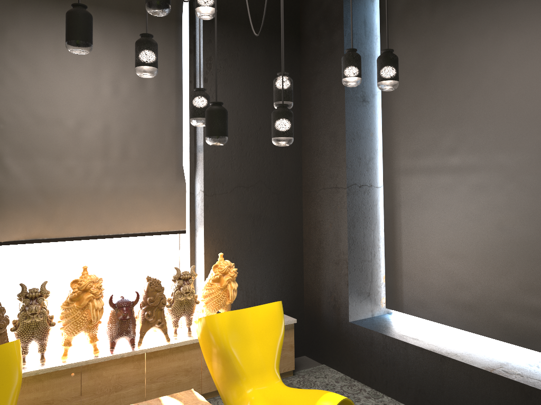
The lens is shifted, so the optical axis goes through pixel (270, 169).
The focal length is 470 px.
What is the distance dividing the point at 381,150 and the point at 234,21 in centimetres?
188

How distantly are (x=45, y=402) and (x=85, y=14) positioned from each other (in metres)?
2.57

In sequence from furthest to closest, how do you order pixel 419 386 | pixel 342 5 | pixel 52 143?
pixel 342 5 → pixel 52 143 → pixel 419 386

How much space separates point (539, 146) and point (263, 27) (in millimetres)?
2711

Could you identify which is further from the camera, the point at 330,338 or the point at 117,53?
the point at 330,338

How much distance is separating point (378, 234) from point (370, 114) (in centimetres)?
115

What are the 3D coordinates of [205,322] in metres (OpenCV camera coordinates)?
(-0.44, 1.03, 3.12)

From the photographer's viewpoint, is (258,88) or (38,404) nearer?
(38,404)

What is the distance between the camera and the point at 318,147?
462 centimetres

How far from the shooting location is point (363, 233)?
4347 mm

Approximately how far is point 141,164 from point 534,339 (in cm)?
336

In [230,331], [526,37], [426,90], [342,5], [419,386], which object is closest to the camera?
[230,331]

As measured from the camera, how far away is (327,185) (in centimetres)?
450

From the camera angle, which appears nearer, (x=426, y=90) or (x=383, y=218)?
(x=426, y=90)

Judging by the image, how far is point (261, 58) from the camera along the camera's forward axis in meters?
4.63

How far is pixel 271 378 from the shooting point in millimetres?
3166

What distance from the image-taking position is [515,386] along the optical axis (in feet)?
9.55

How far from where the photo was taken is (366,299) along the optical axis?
433cm

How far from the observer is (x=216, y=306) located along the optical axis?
12.4 ft

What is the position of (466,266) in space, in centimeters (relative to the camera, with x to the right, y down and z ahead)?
(155, 77, 369)

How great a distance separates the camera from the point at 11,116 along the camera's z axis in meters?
3.63

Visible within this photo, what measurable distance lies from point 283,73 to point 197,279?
2.30 metres

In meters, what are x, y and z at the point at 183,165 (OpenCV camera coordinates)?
(-0.83, -0.03, 4.43)
